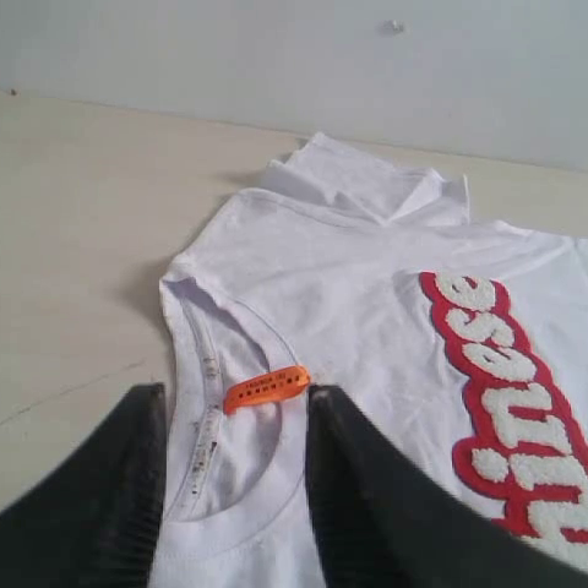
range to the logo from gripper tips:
31 cm.
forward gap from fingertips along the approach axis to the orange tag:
19 cm.
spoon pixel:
Spoon not visible.
